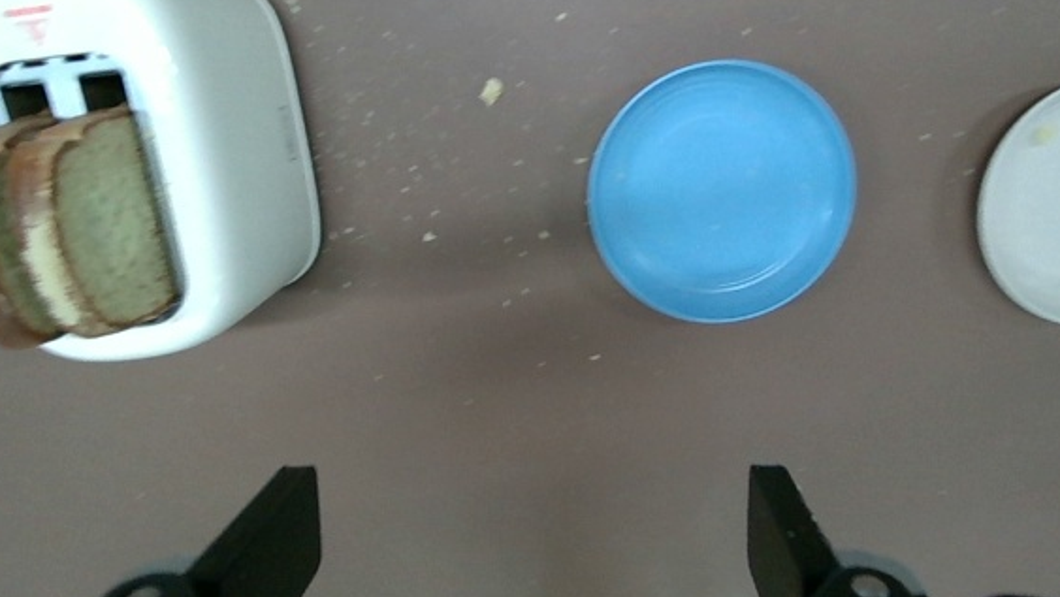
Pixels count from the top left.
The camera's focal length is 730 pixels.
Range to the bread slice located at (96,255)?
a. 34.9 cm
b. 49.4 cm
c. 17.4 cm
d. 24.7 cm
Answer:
a.
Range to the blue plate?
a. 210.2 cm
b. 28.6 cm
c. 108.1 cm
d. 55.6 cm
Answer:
d.
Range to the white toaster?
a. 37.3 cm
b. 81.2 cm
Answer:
a.
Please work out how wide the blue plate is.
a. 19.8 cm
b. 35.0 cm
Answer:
a.
